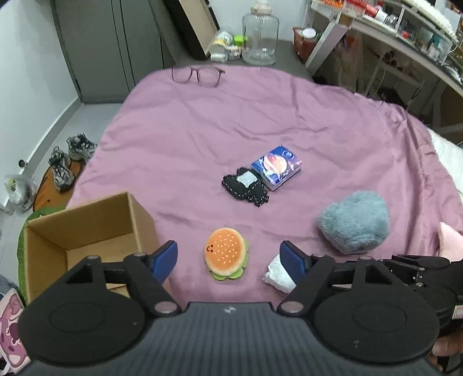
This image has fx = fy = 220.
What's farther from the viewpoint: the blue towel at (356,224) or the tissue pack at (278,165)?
The tissue pack
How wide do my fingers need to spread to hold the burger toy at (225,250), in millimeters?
~51 mm
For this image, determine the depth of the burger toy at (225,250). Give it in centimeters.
~24.9 cm
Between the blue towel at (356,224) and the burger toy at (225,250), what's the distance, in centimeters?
~15.8 cm
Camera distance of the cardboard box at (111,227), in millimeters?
~247 mm
